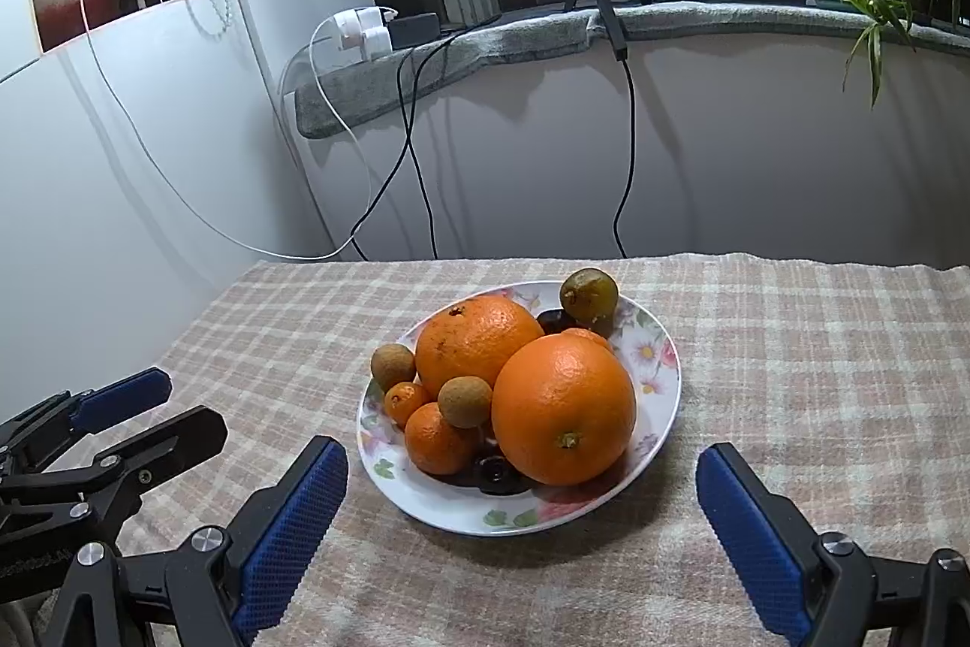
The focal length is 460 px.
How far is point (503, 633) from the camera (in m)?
0.164
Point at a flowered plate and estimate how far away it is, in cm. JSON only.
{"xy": [641, 343], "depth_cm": 25.5}
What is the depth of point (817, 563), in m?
0.062
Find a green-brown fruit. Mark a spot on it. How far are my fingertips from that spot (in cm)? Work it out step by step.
Where the fingertips would meet: pixel (521, 445), depth ≈ 12.9 cm
Green-brown fruit: pixel (591, 292), depth ≈ 26.3 cm
Ahead = object depth − fingertip depth = 26.3 − 12.9 = 13.4 cm
Right of the fingertips ≈ 4.1 cm
Down from the fingertips ≈ -5.1 cm
Straight-line distance = √(ahead² + right² + down²) = √(13.4² + 4.1² + (-5.1)²) = 14.9 cm
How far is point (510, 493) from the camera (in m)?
0.211
